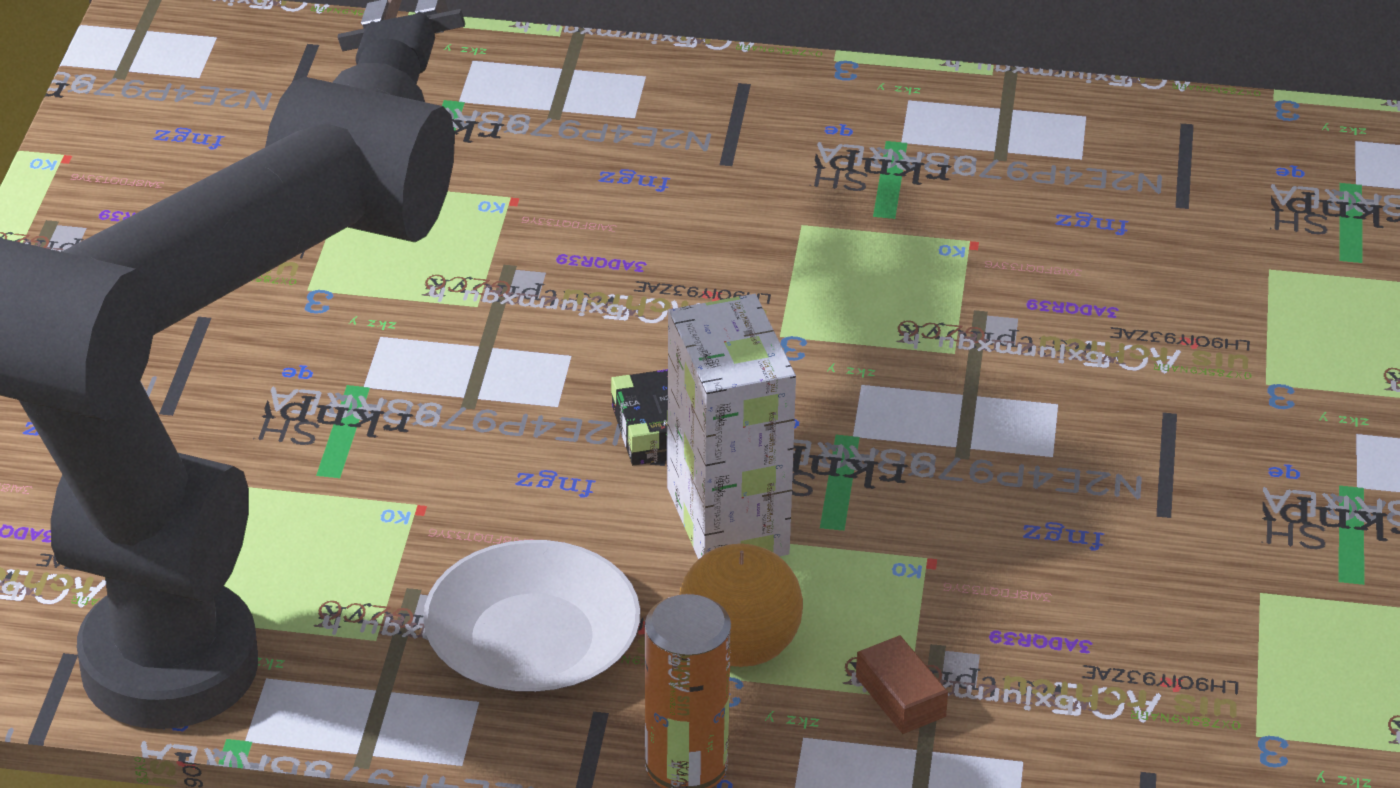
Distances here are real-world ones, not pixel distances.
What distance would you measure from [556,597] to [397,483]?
16.5 cm

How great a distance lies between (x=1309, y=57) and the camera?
9.075ft

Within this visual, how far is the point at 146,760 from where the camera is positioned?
222.3 cm

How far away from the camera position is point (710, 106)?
2766 mm

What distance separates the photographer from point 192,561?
214.4 cm

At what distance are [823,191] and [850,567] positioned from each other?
0.425m

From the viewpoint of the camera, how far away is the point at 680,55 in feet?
9.250

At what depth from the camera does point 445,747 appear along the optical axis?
2227mm

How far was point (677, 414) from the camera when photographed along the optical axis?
2.344 meters

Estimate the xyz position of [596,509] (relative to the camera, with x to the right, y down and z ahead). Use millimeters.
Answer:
(-72, 81, 2401)

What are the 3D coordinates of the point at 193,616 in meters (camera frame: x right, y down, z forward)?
(-0.326, 0.143, 2.214)

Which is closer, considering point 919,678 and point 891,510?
point 919,678

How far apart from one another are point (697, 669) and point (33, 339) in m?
0.463

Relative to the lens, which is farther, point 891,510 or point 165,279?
point 891,510

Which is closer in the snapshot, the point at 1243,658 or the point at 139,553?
the point at 139,553

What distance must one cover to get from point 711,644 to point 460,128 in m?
0.751

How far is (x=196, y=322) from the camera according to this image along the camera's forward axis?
255.3 centimetres
